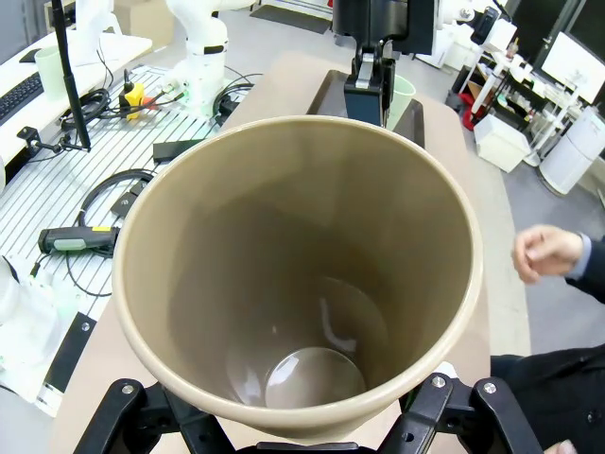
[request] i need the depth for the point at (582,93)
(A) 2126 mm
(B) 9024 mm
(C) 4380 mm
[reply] A
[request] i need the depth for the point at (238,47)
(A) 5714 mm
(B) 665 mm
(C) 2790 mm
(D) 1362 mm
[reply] C
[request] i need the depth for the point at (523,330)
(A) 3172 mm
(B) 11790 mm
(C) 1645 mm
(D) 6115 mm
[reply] C
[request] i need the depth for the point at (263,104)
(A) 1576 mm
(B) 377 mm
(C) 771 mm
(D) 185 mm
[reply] C
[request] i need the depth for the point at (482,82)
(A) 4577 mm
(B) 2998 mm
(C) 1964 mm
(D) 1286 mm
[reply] B
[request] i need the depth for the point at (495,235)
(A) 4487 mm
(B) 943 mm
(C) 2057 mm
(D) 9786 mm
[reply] C
